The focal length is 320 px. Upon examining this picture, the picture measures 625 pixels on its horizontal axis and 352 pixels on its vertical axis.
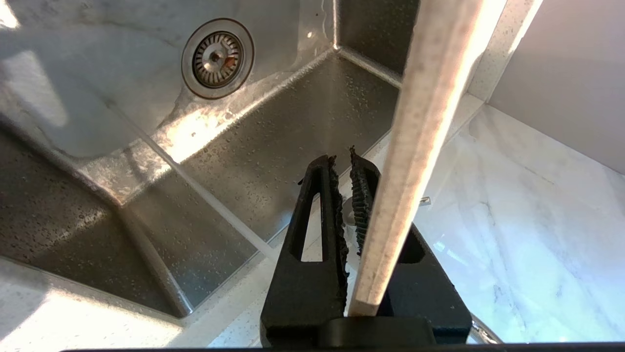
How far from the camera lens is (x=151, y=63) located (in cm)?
38.7

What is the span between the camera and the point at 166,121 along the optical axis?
1.470 ft

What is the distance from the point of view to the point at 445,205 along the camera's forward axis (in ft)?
1.78

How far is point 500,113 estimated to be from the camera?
2.128ft

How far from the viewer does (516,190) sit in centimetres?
55.2

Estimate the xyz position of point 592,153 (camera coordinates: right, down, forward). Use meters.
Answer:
(0.525, -0.041, 0.573)

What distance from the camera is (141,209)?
0.46m

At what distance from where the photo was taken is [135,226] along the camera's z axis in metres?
0.44

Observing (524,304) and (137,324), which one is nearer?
(137,324)

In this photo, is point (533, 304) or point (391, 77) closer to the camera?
point (533, 304)

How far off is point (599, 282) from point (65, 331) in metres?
0.66

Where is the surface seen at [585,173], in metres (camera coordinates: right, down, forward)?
(0.505, -0.003, 0.565)

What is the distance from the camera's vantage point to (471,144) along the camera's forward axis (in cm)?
61.0

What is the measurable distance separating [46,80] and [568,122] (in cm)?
78.8

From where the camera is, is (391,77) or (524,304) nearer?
(524,304)

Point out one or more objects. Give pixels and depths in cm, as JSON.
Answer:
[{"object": "drain strainer", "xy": [217, 57], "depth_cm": 45.0}]

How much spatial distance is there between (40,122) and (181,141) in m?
0.17
